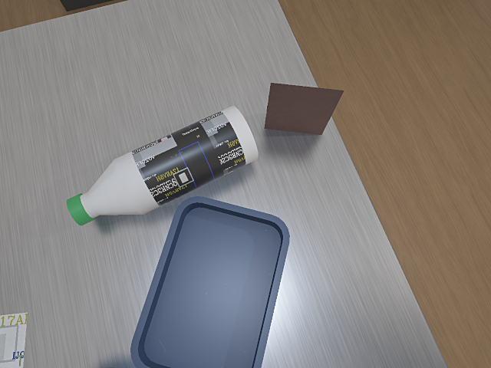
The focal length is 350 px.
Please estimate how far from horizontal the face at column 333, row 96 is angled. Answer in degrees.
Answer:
90°
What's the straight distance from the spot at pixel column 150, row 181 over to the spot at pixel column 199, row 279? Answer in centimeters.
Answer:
11.3 centimeters
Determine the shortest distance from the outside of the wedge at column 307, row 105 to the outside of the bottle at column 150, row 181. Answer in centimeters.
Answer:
3.1 centimeters
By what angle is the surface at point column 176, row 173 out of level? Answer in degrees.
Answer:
38°
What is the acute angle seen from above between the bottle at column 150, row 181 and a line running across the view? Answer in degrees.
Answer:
28°
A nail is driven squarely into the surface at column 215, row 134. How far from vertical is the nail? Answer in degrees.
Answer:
4°
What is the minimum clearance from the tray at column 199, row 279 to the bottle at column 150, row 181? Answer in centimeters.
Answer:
0.6 centimeters
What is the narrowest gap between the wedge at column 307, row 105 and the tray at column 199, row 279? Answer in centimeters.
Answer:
10.5 centimeters
